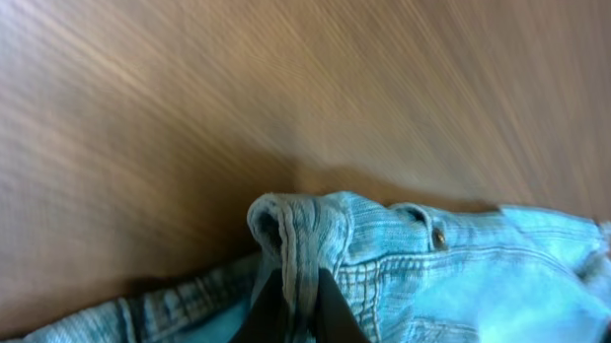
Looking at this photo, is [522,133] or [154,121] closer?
[154,121]

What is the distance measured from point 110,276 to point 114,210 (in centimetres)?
2.2

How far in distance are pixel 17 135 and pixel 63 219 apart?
0.03m

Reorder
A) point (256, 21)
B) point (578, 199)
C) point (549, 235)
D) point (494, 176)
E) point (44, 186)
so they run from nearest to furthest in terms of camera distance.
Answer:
point (44, 186) < point (256, 21) < point (494, 176) < point (549, 235) < point (578, 199)

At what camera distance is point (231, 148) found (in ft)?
0.37

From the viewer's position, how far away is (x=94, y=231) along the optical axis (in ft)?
0.31

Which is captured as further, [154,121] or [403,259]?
[403,259]

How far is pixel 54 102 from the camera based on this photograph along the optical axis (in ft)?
0.28

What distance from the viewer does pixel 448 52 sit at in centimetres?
16.4

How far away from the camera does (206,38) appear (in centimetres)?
10.1

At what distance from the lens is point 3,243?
8.5 centimetres

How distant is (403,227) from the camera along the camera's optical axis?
0.519 ft

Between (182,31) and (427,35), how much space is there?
0.11 m

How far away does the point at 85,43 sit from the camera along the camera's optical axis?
85 millimetres

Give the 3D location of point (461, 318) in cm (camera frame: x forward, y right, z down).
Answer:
(20.4, 10.0, 9.5)

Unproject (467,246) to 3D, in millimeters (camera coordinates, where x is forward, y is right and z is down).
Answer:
(191, 97, 45)

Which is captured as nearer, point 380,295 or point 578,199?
point 380,295

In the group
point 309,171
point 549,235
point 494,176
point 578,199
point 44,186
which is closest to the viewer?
point 44,186

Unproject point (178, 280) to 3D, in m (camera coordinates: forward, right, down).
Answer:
(0.113, -0.045, 0.039)

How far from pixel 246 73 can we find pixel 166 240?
0.06m

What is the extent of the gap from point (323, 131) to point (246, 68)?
41 millimetres

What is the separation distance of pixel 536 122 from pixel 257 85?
0.22m

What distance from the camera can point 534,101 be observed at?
225 millimetres
